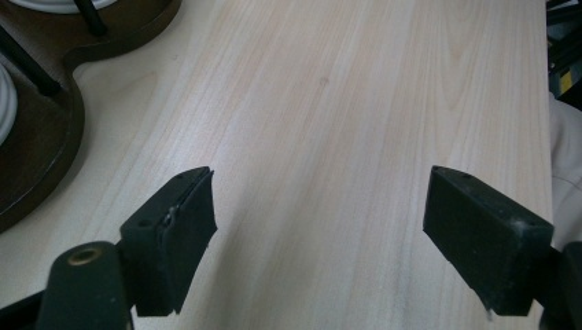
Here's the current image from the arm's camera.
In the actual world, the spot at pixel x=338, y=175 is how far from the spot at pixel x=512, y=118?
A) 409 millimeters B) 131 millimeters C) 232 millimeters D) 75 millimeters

B)

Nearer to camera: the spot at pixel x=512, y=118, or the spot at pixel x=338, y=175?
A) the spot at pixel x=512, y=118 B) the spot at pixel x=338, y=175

B)

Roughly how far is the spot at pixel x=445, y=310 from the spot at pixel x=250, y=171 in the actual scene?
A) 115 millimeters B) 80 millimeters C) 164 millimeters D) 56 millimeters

A)

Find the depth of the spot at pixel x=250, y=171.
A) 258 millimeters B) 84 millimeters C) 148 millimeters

C)

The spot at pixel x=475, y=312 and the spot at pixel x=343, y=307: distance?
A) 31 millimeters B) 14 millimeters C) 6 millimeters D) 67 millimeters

D)

